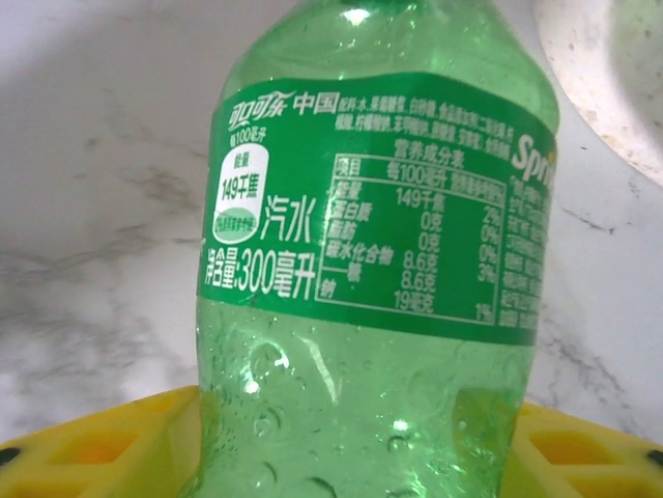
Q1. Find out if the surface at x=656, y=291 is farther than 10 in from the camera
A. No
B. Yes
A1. A.

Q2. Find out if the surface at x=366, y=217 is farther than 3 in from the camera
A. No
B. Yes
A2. A.

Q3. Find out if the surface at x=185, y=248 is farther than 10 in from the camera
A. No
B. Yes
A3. A.

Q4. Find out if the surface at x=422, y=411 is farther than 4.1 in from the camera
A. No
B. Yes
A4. A.

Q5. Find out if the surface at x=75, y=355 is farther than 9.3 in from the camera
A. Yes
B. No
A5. B.

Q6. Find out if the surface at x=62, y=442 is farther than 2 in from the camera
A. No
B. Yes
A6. B.

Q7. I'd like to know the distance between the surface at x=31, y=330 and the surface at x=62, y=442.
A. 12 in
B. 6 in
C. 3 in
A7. B.

